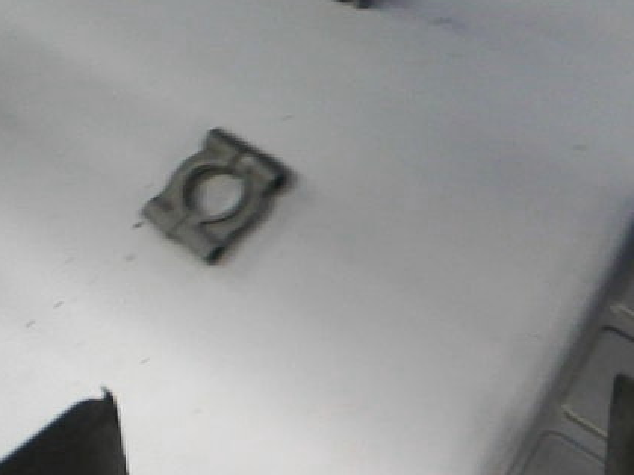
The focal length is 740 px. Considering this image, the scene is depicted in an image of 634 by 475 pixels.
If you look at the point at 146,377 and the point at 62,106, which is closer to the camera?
the point at 146,377

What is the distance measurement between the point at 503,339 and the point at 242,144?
137 millimetres

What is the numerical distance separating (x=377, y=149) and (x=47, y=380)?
168 mm

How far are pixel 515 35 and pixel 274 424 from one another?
0.645 ft

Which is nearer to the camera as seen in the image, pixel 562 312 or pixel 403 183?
pixel 562 312

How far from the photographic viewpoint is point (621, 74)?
313 mm

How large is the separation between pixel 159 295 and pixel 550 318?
0.160 meters

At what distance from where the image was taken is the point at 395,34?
340mm

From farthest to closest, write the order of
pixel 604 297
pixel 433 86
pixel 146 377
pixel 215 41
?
pixel 215 41, pixel 433 86, pixel 146 377, pixel 604 297

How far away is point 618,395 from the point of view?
110mm

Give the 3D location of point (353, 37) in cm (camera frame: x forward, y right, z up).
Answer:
(34.4, 1.7, 9.2)

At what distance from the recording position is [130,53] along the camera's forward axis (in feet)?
1.195

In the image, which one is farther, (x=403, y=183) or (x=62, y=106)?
(x=62, y=106)

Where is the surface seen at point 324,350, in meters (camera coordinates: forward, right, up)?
(0.297, 0.003, -0.045)

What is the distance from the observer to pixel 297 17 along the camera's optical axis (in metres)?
0.353

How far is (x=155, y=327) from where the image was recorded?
313 mm

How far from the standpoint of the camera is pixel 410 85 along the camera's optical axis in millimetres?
330

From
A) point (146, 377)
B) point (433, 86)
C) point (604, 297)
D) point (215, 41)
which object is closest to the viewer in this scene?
point (604, 297)

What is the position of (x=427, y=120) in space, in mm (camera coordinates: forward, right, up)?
(323, 48, 51)

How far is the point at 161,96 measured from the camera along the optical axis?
352 millimetres

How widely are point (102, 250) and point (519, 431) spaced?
7.46 inches

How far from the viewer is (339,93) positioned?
33.5cm
